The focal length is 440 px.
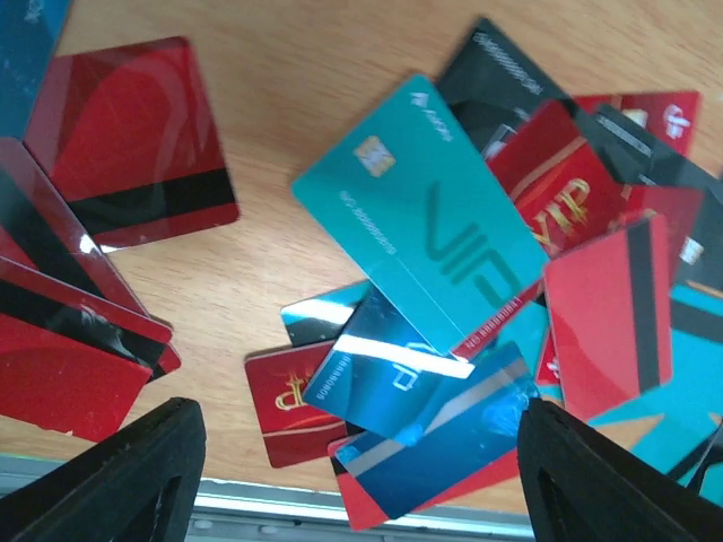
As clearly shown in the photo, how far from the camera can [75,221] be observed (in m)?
0.130

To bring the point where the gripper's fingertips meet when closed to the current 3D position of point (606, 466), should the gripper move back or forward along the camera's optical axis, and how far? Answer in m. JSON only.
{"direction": "back", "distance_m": 0.029}

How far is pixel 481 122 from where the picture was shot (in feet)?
0.467

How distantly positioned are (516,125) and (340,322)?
0.090 m

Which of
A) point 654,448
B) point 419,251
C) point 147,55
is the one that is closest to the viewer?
point 147,55

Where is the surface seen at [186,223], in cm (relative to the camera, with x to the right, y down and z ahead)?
(-5.3, -1.4, 13.7)

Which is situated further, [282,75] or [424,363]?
[424,363]

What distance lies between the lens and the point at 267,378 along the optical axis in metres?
0.160

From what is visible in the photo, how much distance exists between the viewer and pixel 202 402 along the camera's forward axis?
160 millimetres

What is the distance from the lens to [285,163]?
137mm

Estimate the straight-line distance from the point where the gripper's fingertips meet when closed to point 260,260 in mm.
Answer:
70

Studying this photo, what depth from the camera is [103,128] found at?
123 mm

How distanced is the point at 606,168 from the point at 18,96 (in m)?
0.184

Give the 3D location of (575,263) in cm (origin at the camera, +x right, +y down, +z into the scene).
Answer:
(8.2, -0.2, 16.6)

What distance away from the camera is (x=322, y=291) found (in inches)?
6.08

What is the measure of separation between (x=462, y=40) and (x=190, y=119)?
85 mm

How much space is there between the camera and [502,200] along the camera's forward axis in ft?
0.498

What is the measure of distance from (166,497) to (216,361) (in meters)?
0.073

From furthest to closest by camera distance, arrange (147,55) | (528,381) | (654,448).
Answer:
(654,448)
(528,381)
(147,55)

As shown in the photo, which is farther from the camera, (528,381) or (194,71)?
(528,381)

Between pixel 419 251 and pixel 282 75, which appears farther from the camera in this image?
pixel 419 251

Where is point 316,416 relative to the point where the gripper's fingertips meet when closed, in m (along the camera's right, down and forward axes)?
(-0.016, 0.023, 0.075)

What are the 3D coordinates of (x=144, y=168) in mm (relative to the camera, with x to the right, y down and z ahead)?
(-63, -29, 129)

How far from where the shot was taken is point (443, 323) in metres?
0.164

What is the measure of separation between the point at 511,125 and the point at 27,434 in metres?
0.195

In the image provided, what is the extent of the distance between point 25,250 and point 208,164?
0.060 m

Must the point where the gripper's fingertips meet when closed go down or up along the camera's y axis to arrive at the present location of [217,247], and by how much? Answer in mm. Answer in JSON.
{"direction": "up", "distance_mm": 40}
